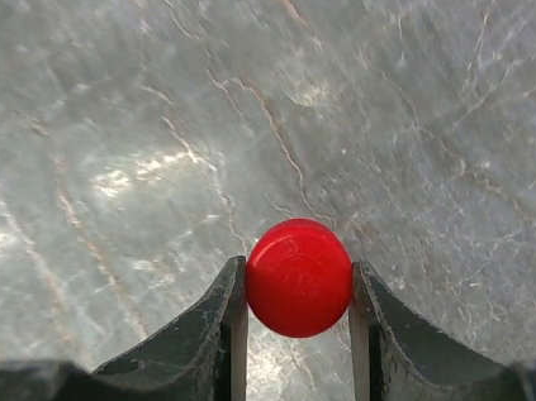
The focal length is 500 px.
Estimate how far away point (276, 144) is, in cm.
19.9
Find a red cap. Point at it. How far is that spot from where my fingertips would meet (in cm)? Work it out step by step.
Where the fingertips would meet: pixel (301, 271), depth ≈ 14.9 cm
Red cap: pixel (300, 267), depth ≈ 13.7 cm
Ahead = object depth − fingertip depth = 13.7 − 14.9 = -1.2 cm
Right of the fingertips ≈ 0.0 cm
Down from the fingertips ≈ -0.2 cm
Straight-line distance = √(ahead² + right² + down²) = √((-1.2)² + 0.0² + (-0.2)²) = 1.2 cm
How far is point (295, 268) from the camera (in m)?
0.137
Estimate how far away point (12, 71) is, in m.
0.209
